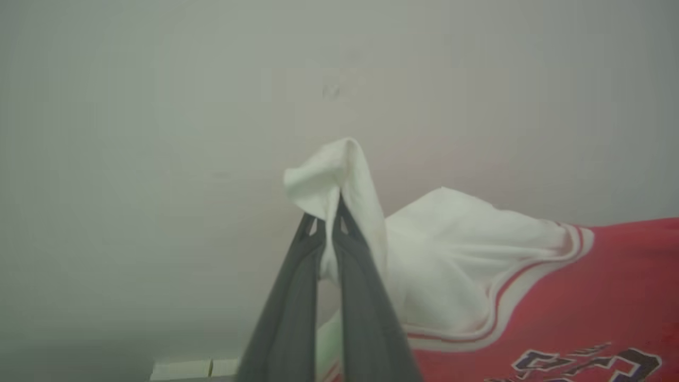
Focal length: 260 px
[request] I want to know how far the surface at (238, 130) is from the surface at (382, 94). In centimeters, please. Format: JSON
[reply] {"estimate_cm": 15}
[request] The surface at (253, 114) is less than 50 cm from camera, true? Format: JSON
[reply] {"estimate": true}
[request] how much further is the surface at (252, 246) than the surface at (238, 130) from the cam
In centimeters, please. Format: JSON
[reply] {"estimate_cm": 5}
